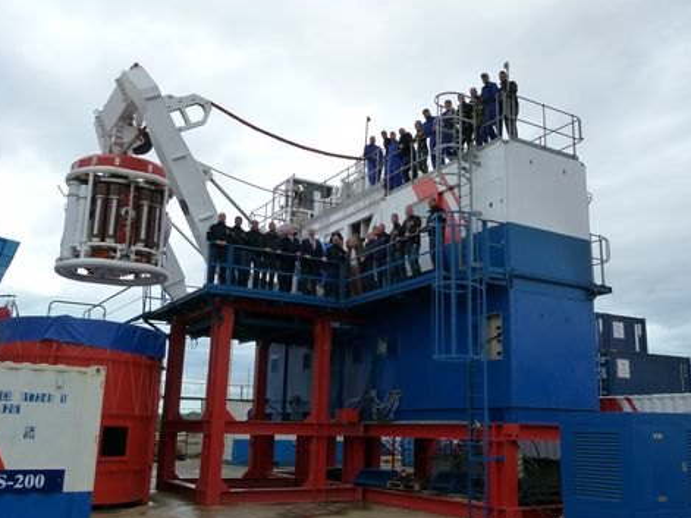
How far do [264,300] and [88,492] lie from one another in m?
8.73

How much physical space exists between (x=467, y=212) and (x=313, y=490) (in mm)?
7400

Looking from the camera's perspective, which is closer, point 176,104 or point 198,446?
point 176,104

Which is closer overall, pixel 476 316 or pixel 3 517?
pixel 3 517

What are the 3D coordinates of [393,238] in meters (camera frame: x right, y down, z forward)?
(1.09, -0.46, 15.94)

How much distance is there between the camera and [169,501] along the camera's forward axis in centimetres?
1682

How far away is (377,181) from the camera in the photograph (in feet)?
68.1

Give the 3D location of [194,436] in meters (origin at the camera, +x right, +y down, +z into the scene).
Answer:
(-8.07, 9.52, 38.66)

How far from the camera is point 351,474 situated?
1775 cm

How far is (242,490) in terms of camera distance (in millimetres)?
16165

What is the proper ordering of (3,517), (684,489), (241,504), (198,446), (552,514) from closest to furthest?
1. (3,517)
2. (684,489)
3. (552,514)
4. (241,504)
5. (198,446)

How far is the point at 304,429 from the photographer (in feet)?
55.4

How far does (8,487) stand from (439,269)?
8.52m

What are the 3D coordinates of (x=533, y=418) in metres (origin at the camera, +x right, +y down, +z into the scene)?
(3.82, 3.25, 14.25)

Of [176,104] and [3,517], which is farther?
[176,104]

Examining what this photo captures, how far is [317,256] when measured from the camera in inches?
683

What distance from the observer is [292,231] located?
1755 centimetres

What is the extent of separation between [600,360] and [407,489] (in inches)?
275

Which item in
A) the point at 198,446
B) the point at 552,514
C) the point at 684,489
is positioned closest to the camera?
the point at 684,489

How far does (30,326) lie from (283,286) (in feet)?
18.2

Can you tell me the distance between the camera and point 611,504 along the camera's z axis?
34.9 ft

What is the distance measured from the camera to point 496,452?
13686 millimetres

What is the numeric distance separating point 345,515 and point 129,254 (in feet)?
22.5
